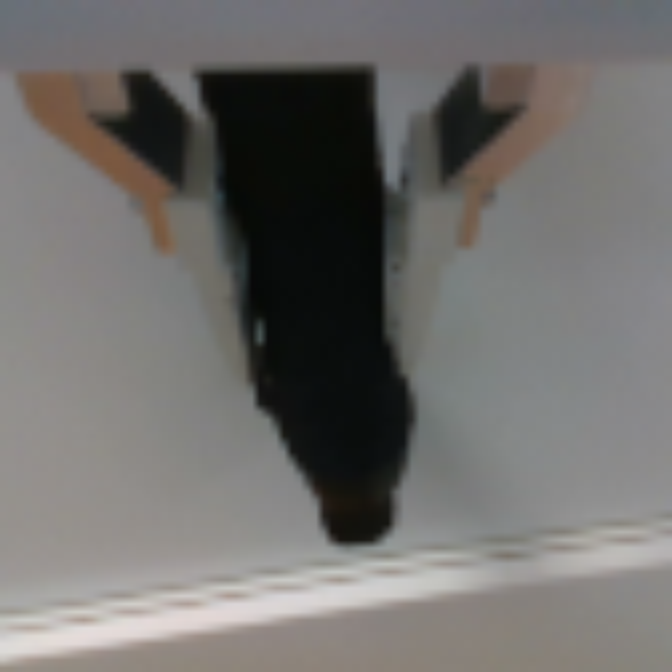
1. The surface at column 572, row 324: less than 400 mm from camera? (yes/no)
Yes.
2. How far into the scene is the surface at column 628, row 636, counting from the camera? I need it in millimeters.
329 mm.
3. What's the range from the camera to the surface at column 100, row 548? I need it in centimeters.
29.6 cm.
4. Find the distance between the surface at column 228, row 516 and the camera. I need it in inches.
11.5 in.
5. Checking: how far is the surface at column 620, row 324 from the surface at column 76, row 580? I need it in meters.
0.209 m.
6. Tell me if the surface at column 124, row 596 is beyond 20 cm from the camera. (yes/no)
Yes.
